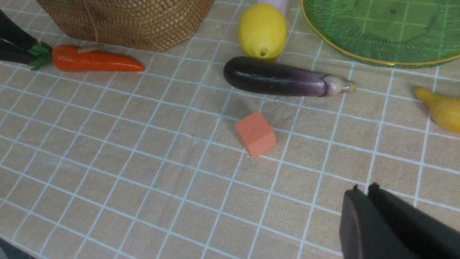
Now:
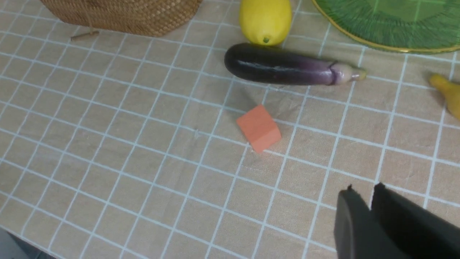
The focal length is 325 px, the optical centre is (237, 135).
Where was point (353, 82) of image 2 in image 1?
[344, 94]
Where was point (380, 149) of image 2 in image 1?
[370, 154]
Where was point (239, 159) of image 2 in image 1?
[236, 164]
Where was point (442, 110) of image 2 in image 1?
[427, 119]
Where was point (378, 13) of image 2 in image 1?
[366, 34]
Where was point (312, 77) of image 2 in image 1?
[305, 88]
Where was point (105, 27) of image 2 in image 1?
[110, 42]
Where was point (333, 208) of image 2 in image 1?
[327, 209]
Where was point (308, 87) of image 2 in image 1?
[302, 98]
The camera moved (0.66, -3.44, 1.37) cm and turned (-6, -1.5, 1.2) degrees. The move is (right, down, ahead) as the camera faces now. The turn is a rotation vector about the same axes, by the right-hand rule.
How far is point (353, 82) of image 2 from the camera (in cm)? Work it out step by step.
Match in image 1: (344, 94)
Lens distortion: small
Corrected for the turn = (344, 94) rotated by (6, 1.5, -1.2) degrees = (354, 56)
Parallax in y = 56 - 82 = -26 px
Pixels from centre = 56 - 135 = -79 px
Depth = (focal length * move down - pixels from centre * move ahead) / parallax = (325 * (-3.44) - (-79) * 1.37) / (-26) = (-1118 - (-108.23)) / (-26) = -1009.77 / (-26) = 38.8 cm
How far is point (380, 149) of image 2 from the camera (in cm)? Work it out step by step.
Match in image 1: (370, 154)
Lens distortion: small
Corrected for the turn = (370, 154) rotated by (6, 1.5, -1.2) degrees = (380, 117)
Parallax in y = 117 - 149 = -32 px
Pixels from centre = 117 - 135 = -18 px
Depth = (focal length * move down - pixels from centre * move ahead) / parallax = (325 * (-3.44) - (-18) * 1.37) / (-32) = (-1118 - (-24.66)) / (-32) = -1093.34 / (-32) = 34.2 cm
